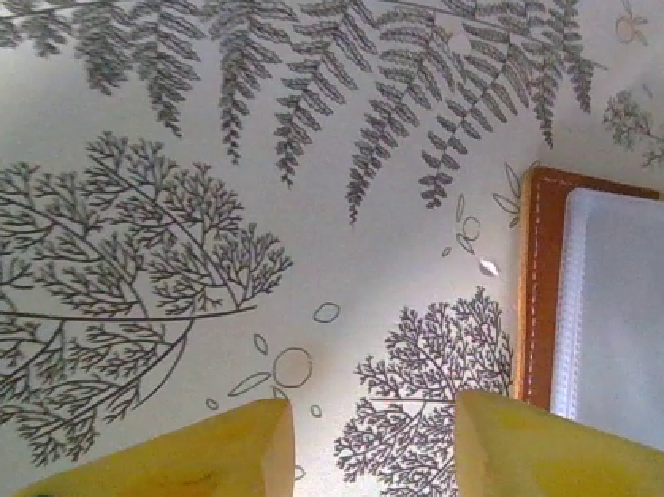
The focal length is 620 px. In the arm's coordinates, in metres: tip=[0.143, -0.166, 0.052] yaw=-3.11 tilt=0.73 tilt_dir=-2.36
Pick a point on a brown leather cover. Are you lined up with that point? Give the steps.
Brown leather cover: pixel (545, 185)
Spot straight below the gripper: (263, 366)
Offset right in the image: about 0.077 m
Offset up in the image: about 0.038 m
Image right, in the arm's axes = (cos(yaw), sin(yaw)) = (cos(-3.11), sin(-3.11)) = (-1.000, -0.032)
Image up, in the arm's axes = (-sin(yaw), cos(yaw)) = (0.032, -1.000)
Move = offset right * image right + offset up * image up = 0.077 * (-1.000, -0.032) + 0.038 * (0.032, -1.000) = (-0.076, -0.040) m
New position = tip + move = (0.143, -0.166) + (-0.076, -0.040) = (0.067, -0.206) m
Distance to move = sqrt((-0.076)^2 + (-0.040)^2) = 0.086 m
Lined up (within 0.02 m)? 0.086 >= 0.02, so no
